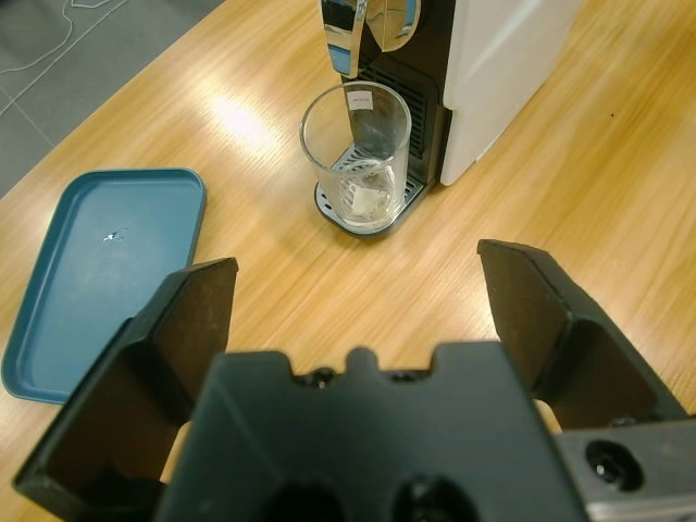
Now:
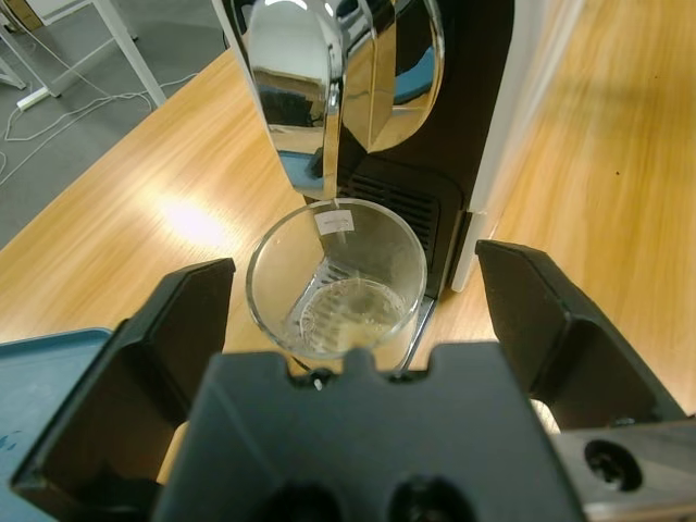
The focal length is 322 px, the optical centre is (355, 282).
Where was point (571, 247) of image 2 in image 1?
[546, 168]
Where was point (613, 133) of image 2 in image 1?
[625, 80]
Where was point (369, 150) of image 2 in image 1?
[383, 49]
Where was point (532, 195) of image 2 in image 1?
[532, 121]
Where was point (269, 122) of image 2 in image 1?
[325, 20]
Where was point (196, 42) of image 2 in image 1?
out of view
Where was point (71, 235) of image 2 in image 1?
[161, 97]
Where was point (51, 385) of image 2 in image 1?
[150, 203]
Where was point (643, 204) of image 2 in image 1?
[621, 145]
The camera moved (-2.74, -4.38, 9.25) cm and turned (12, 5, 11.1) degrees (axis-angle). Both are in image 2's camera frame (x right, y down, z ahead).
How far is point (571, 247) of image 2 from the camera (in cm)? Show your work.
In image 1: (546, 168)
Lens distortion: small
With the camera's turn undone = (546, 168) rotated by (-12, -5, -11.1) degrees = (484, 214)
Shift in x = 484 - 571 = -87 px
Pixels from centre = 484 - 355 = 129 px
Depth = (focal length * move right - pixels from centre * move ahead) / shift = (322 * (-2.74) - 129 * 9.25) / (-87) = (-882.28 - 1193.25) / (-87) = -2075.53 / (-87) = 23.9 cm
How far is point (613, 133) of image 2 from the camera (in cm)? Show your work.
In image 1: (625, 80)
Lens distortion: too large to triangulate
Estimated depth: about 28.8 cm
